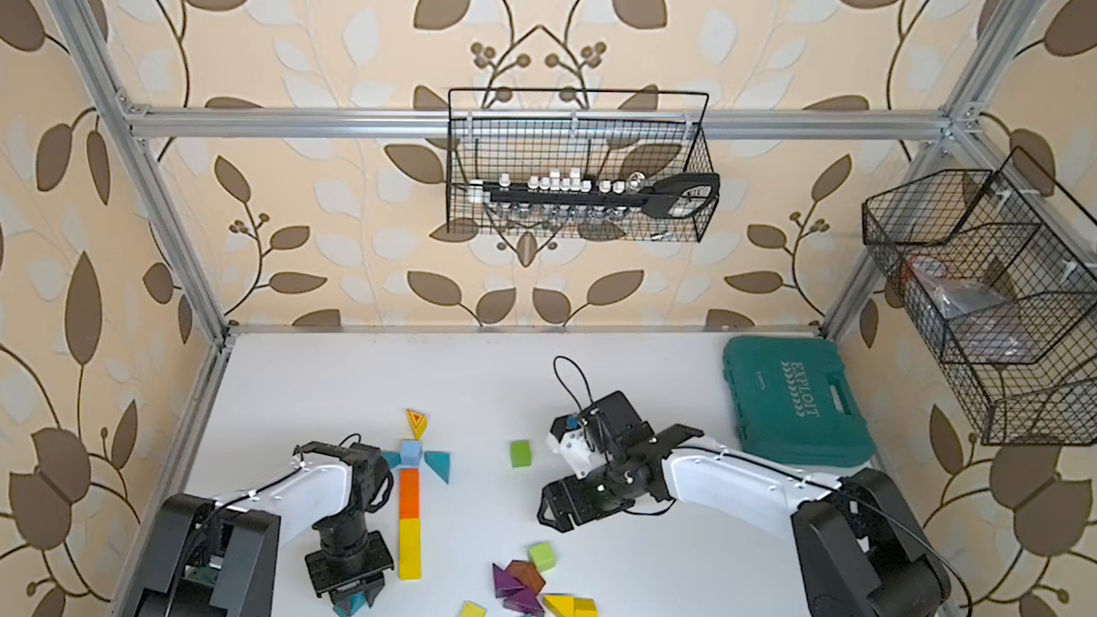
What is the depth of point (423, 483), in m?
1.028
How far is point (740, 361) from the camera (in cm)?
111.9
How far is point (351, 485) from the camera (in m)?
0.690
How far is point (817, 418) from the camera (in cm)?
103.7
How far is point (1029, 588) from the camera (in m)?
0.823
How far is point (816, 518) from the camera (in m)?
0.507
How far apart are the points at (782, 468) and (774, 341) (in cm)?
63.0
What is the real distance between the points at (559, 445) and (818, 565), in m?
0.426
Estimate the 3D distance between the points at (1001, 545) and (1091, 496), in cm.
15.9
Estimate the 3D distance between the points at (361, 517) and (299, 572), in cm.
13.0
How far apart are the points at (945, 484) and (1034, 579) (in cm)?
18.8
